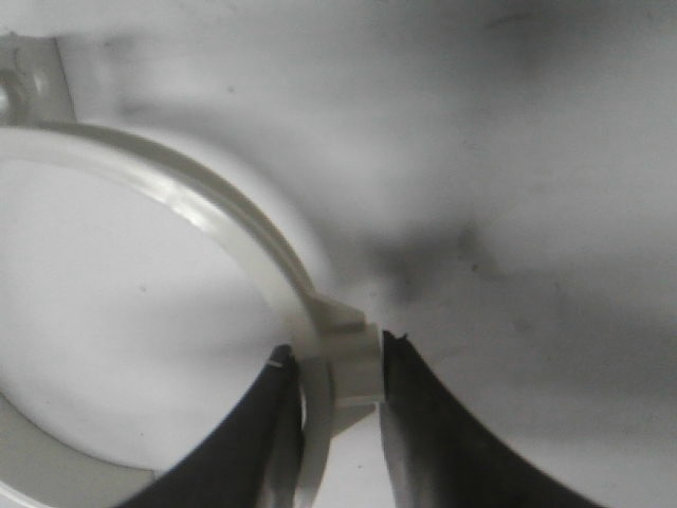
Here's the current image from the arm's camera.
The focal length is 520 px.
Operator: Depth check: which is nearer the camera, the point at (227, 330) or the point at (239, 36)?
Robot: point at (239, 36)
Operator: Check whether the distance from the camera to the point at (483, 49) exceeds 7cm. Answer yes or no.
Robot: yes
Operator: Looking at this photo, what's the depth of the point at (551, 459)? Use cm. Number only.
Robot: 15.2
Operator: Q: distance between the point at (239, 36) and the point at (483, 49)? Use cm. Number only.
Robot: 5.9
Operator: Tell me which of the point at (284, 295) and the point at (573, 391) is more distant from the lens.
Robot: point at (573, 391)
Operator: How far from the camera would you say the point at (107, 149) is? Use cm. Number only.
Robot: 9.7
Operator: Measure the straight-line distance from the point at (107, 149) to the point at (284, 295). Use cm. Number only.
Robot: 4.3
